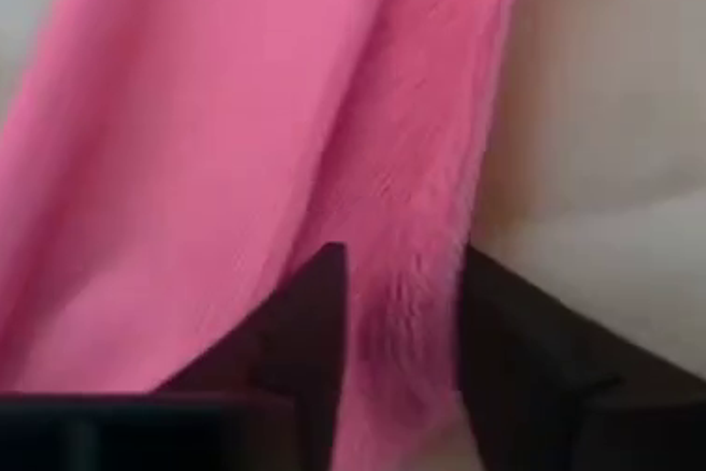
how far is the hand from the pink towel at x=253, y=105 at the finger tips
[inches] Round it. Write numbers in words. Two inches.
